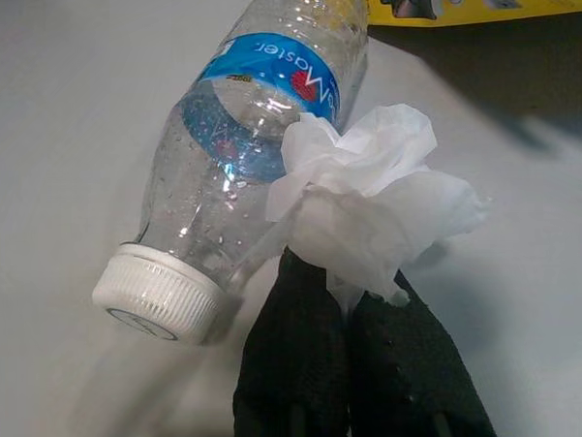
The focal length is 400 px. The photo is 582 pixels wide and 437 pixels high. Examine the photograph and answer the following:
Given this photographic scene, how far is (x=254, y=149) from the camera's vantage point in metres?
0.109

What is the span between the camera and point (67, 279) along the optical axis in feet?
0.508

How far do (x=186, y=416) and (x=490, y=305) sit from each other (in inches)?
3.51

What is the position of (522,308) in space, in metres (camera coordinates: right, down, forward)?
(0.061, 0.024, 0.102)

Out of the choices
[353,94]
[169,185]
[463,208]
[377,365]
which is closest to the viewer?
[377,365]

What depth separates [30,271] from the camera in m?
0.164

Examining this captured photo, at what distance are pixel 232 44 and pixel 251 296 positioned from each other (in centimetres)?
8.8

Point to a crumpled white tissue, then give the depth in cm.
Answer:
[368, 202], 7.5 cm

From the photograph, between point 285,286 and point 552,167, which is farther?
point 552,167

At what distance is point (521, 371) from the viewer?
0.095 meters

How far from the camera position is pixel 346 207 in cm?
7.5

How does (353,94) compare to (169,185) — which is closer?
(169,185)

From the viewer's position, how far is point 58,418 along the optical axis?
0.121m

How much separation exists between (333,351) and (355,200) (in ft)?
0.095

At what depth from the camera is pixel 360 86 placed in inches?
6.53

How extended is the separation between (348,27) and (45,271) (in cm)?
15.5

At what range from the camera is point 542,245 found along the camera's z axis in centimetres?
10.9

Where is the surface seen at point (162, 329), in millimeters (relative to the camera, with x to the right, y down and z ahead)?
(-33, 29, 102)

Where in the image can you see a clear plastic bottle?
[248,149]
